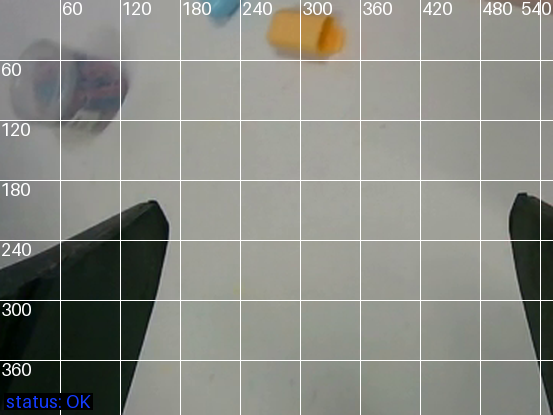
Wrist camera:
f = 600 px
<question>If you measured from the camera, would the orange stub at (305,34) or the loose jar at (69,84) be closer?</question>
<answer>Going with the orange stub.</answer>
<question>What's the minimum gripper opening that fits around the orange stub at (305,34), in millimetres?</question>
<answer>My estimate is 25 mm.</answer>
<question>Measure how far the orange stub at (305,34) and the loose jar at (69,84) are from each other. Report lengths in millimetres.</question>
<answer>About 176 mm apart.</answer>
